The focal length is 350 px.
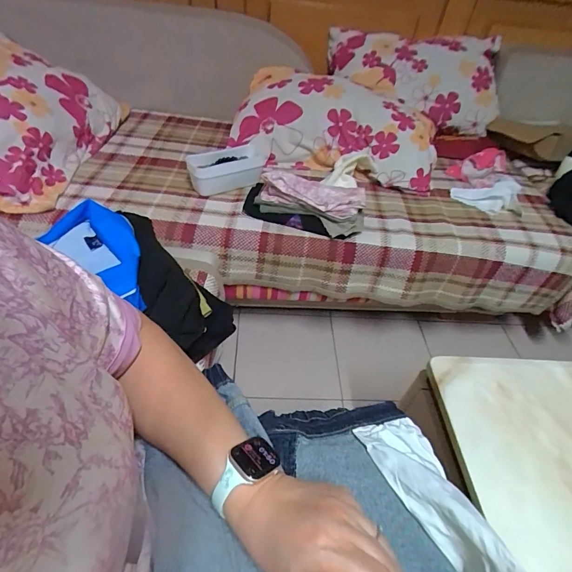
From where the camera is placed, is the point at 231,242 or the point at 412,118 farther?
the point at 412,118

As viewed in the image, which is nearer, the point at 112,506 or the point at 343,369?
the point at 112,506

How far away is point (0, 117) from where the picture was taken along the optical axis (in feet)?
2.79

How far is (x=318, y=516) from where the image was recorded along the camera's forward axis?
262mm

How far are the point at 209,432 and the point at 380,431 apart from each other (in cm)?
19.3

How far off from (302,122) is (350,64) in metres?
0.43

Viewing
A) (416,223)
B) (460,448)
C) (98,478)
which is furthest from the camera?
(416,223)

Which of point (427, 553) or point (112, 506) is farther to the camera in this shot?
point (427, 553)

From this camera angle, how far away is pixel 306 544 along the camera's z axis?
246 mm

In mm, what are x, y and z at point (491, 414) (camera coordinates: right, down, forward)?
(289, 180, 498)

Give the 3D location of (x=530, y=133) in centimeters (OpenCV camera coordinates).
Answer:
(95.0, -59.2, 137.8)

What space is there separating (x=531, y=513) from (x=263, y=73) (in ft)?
4.74

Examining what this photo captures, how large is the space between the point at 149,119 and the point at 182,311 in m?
1.06

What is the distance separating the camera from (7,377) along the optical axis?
0.660 ft

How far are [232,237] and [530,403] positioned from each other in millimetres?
663

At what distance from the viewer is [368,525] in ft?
0.89

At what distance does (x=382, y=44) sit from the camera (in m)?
1.24

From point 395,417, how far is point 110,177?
98.5 cm

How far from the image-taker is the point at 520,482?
1.429ft

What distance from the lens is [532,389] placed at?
541 millimetres

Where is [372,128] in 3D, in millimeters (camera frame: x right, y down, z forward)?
(264, -484, 1087)

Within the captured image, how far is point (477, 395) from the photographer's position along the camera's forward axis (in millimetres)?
517

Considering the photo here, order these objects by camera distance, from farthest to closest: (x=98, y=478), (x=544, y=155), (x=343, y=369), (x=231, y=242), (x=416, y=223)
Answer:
(x=544, y=155) > (x=343, y=369) > (x=416, y=223) > (x=231, y=242) > (x=98, y=478)
